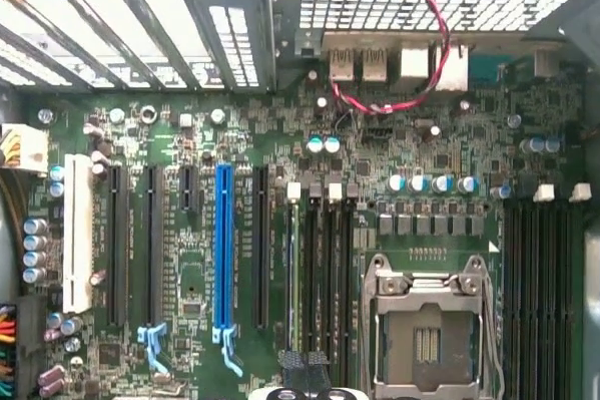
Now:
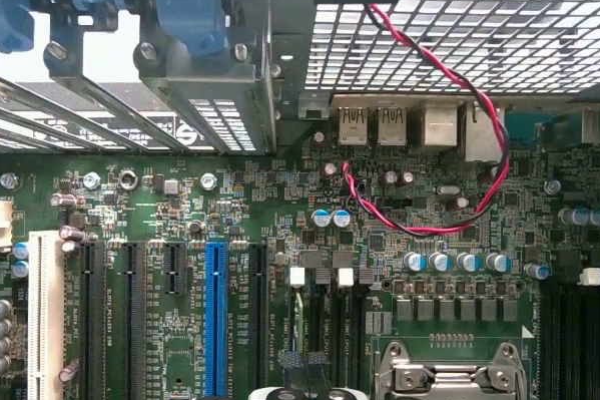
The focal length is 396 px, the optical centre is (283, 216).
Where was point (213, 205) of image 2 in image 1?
[222, 136]
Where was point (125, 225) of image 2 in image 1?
[146, 154]
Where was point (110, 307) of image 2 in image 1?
[132, 225]
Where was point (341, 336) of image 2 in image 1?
[332, 249]
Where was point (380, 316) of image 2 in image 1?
[366, 232]
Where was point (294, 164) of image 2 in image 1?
[292, 101]
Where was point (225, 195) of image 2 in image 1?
[232, 128]
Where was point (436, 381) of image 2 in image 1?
[413, 286]
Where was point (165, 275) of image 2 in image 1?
[181, 194]
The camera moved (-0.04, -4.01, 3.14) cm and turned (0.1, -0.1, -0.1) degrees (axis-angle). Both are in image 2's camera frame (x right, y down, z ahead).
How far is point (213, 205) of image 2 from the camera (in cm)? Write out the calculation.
Same point in image 1: (222, 136)
Lens distortion: small
Without the rotation = (222, 136) rotated by (-0.1, 0.1, 0.1) degrees = (223, 137)
Disparity in y = 137 - 205 = -68 px
Pixels from centre = 137 - 216 = -79 px
Depth = (focal length · move down - pixels from centre · move ahead) / disparity = (396 · (-4.01) - (-79) · 3.14) / (-68) = (-1587.96 - (-248.06)) / (-68) = -1339.9 / (-68) = 19.7 cm
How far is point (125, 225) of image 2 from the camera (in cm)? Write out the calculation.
Same point in image 1: (146, 154)
Lens distortion: small
Without the rotation = (146, 154) rotated by (-0.1, 0.1, 0.1) degrees = (147, 155)
Disparity in y = 155 - 225 = -70 px
Pixels from centre = 155 - 216 = -61 px
Depth = (focal length · move down - pixels from centre · move ahead) / disparity = (396 · (-4.01) - (-61) · 3.14) / (-70) = (-1587.96 - (-191.54)) / (-70) = -1396.42 / (-70) = 19.9 cm
